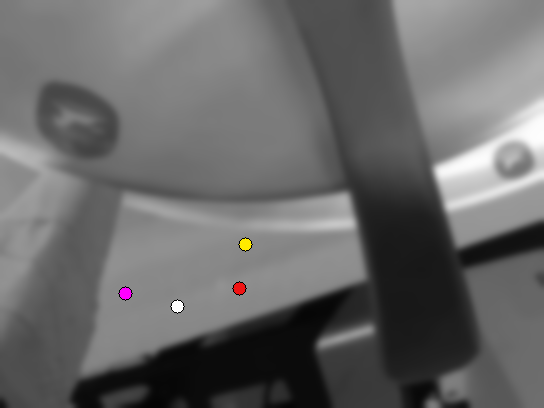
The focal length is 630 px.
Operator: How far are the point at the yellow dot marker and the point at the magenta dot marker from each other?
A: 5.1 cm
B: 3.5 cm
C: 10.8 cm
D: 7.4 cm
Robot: A: 5.1 cm
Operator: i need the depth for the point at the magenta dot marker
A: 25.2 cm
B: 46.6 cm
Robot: A: 25.2 cm
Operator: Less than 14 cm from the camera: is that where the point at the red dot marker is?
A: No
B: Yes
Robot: A: No
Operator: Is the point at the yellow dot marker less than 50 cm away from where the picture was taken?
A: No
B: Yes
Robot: B: Yes
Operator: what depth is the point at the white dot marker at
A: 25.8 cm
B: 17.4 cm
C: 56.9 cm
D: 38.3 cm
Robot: A: 25.8 cm
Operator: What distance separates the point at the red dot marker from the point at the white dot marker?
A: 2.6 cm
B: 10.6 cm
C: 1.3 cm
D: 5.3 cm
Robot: A: 2.6 cm
